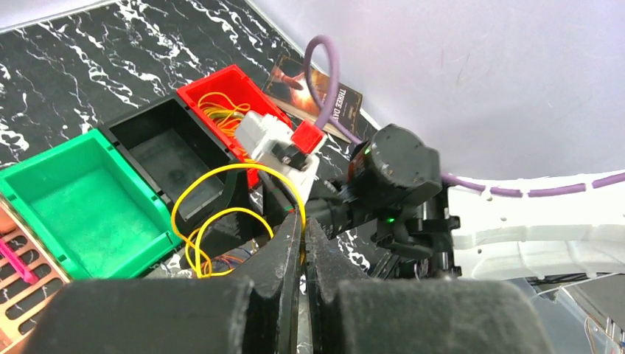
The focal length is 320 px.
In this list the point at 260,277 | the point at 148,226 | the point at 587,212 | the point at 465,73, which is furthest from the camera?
the point at 465,73

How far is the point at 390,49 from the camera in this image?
0.640 meters

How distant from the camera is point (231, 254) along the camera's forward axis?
1.585 feet

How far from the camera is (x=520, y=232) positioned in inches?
11.69

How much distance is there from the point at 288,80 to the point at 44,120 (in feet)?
1.387

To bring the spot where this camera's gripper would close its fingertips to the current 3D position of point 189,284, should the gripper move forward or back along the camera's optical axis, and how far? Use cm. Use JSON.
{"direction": "back", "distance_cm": 11.5}

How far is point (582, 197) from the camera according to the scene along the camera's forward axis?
10.70 inches

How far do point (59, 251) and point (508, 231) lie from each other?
1.512ft

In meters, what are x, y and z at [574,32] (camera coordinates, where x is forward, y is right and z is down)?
(0.451, 0.384, -0.211)

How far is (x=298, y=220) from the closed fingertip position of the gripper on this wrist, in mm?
10

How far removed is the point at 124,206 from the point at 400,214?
38.2cm

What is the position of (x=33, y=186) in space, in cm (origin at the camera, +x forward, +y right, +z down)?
(39.5, -34.3, 0.9)

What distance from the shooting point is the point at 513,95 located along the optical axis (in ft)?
1.790

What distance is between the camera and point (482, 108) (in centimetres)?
59.1

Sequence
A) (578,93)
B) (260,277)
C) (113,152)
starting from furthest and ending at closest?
(578,93), (113,152), (260,277)

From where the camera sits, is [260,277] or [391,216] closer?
[260,277]

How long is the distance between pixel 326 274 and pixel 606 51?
1.933 ft

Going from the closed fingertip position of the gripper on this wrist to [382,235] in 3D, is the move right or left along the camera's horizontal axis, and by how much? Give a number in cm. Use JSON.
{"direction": "right", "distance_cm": 8.1}

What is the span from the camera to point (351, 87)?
0.750 m

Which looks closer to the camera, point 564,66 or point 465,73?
point 564,66

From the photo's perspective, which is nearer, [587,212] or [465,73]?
[587,212]

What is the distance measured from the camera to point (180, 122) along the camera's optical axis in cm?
50.1

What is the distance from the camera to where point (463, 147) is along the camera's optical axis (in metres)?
0.660

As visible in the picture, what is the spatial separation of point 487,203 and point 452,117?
387 mm

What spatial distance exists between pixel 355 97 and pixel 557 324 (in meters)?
0.656

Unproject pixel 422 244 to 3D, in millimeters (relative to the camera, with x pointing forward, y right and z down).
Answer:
(320, 117, 65)

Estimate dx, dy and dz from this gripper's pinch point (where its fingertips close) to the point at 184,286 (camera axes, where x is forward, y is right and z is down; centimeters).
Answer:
(-11.6, -1.1, -0.6)
